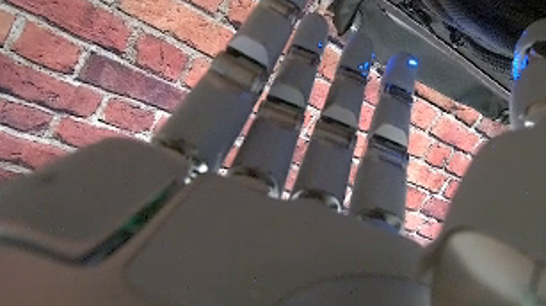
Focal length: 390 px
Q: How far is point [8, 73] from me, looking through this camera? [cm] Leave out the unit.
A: 74.3
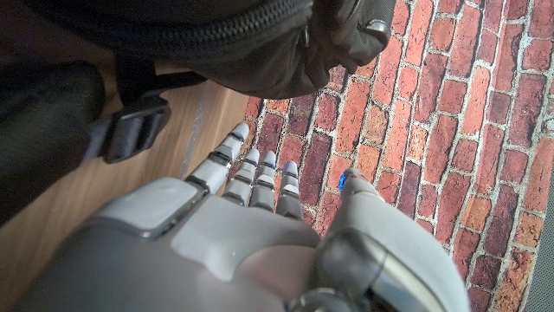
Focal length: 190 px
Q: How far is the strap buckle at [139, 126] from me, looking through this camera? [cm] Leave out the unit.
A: 10.5
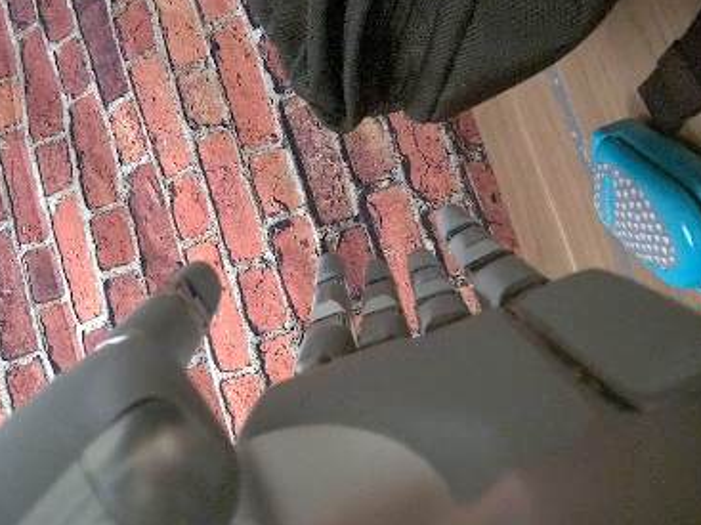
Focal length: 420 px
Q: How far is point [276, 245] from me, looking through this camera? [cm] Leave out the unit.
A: 59.3
